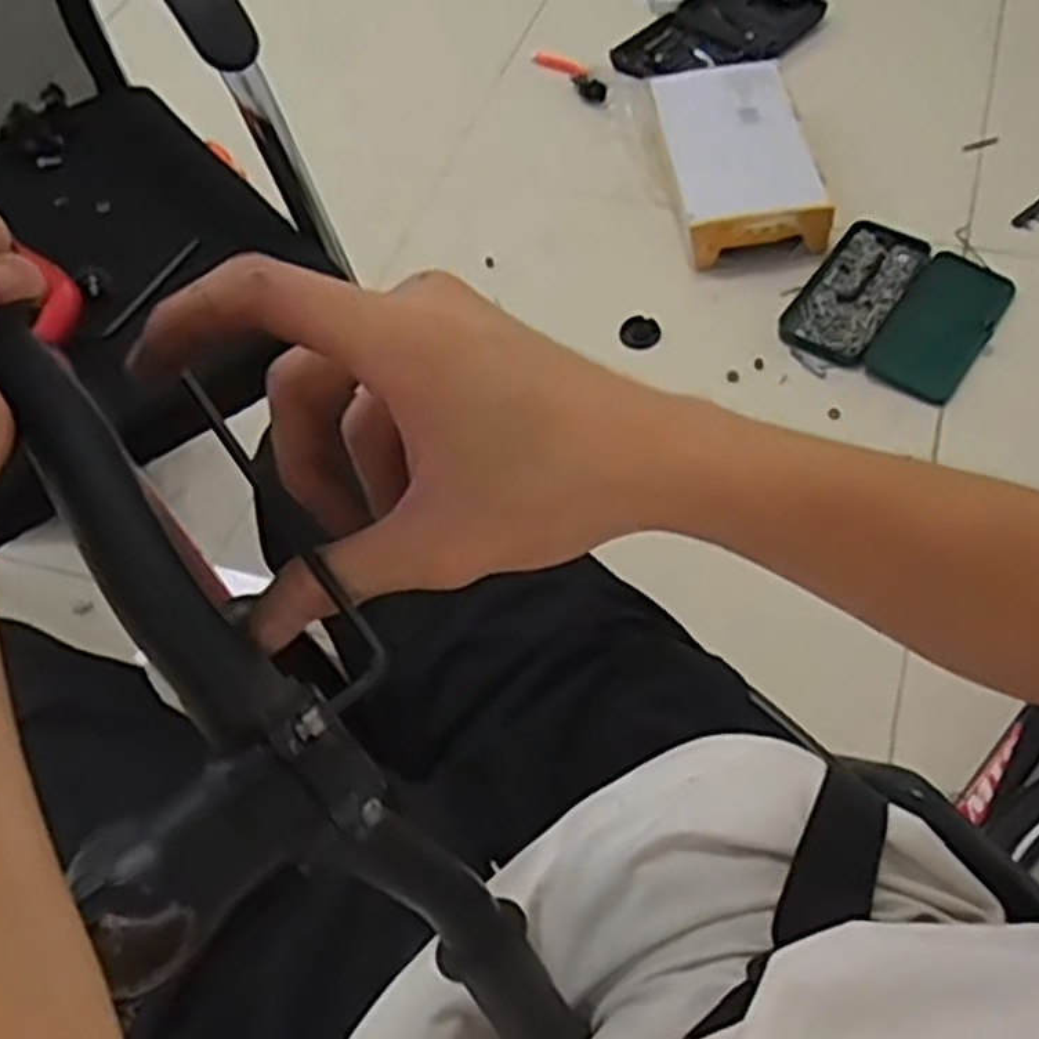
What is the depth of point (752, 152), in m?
1.430
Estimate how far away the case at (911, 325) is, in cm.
138.2
